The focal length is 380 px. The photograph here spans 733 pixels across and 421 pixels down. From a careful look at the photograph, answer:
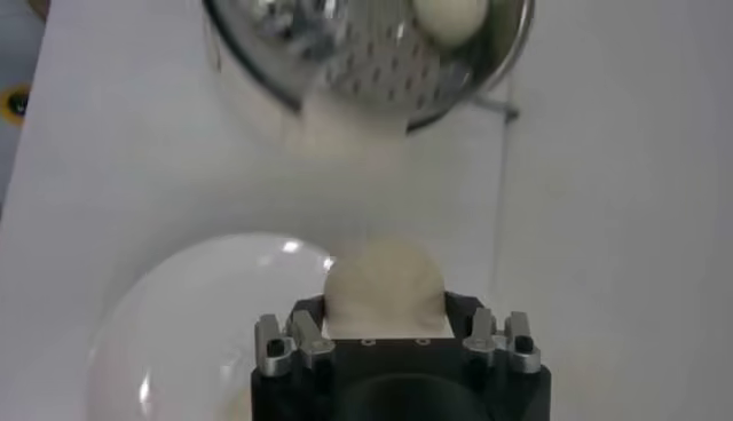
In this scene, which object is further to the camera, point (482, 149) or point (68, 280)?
point (482, 149)

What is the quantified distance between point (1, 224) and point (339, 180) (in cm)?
34.0

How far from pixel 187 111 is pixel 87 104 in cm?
9.3

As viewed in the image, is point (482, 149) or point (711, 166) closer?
point (711, 166)

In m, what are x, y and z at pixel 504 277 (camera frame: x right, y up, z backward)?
(0.200, -0.089, -0.557)

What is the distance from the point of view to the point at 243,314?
42.5 cm

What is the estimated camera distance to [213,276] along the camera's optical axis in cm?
41.2

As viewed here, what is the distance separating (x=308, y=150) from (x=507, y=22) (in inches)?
10.11

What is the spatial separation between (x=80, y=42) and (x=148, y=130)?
0.351ft

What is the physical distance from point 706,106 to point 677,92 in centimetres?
3.5

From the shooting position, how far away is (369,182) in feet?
1.633

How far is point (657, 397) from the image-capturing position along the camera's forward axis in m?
0.355

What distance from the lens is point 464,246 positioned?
21.65 inches

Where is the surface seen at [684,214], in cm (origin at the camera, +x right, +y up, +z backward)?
(31.9, 0.3, -37.7)

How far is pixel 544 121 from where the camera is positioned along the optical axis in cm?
54.7

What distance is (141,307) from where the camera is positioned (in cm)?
38.2

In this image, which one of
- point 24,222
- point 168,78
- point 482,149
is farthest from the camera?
point 482,149

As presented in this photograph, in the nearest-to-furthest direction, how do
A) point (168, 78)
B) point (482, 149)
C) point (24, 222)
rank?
point (24, 222) < point (168, 78) < point (482, 149)

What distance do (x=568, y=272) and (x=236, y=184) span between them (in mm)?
414

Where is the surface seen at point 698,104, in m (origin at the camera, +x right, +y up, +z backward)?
(0.342, 0.117, -0.389)

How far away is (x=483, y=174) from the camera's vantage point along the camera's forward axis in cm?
57.0

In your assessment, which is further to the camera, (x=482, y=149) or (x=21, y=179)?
(x=482, y=149)

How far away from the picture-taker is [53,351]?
0.363 meters
